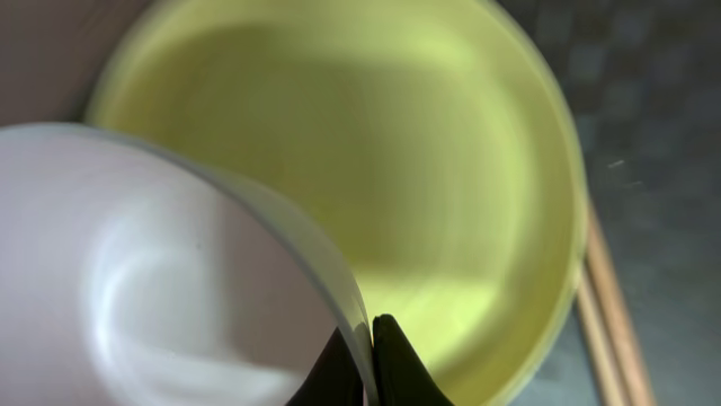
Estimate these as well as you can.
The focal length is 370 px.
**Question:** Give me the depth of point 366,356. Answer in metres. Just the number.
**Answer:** 0.071

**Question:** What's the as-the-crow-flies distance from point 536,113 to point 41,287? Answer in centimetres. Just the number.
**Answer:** 17.9

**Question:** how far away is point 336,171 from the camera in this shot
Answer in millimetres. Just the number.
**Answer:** 147

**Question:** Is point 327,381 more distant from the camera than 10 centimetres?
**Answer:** No

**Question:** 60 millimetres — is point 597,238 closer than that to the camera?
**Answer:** No

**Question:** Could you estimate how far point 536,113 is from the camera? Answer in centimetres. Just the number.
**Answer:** 13.1

